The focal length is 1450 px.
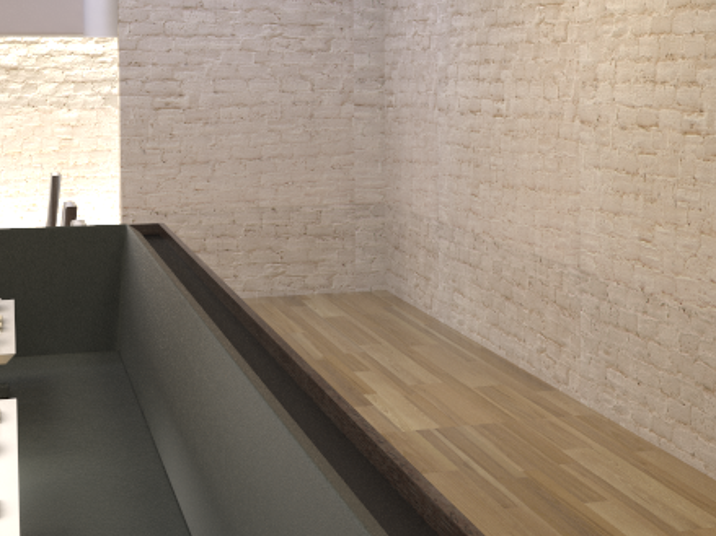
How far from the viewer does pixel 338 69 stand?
35.6 ft

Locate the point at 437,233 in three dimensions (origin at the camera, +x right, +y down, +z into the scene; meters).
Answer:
(0.54, -0.23, 9.72)

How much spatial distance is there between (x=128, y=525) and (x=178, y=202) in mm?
6753

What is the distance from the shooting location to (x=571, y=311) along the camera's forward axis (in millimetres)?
7377

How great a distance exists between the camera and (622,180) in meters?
6.65

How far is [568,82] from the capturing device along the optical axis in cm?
725

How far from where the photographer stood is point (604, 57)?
22.2 ft

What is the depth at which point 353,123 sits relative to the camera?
10.9m

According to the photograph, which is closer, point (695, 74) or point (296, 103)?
point (695, 74)

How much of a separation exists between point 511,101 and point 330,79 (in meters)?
2.98

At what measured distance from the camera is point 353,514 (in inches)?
89.6

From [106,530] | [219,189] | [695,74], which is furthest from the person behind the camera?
[219,189]

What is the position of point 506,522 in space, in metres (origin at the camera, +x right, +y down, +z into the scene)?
(0.56, 0.94, 5.46)

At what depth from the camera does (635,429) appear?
21.9 feet

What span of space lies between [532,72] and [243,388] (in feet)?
15.8

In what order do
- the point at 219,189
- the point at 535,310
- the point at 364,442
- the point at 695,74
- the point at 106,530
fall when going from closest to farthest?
the point at 364,442 → the point at 106,530 → the point at 695,74 → the point at 535,310 → the point at 219,189

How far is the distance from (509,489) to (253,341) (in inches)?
83.1

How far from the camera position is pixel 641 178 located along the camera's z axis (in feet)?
21.1

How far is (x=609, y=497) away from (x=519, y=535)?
572mm

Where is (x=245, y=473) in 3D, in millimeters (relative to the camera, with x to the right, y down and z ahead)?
(-238, 440, 3235)

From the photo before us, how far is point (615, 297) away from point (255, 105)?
4624 mm

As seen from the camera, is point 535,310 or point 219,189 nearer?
point 535,310

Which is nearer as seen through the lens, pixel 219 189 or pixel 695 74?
pixel 695 74
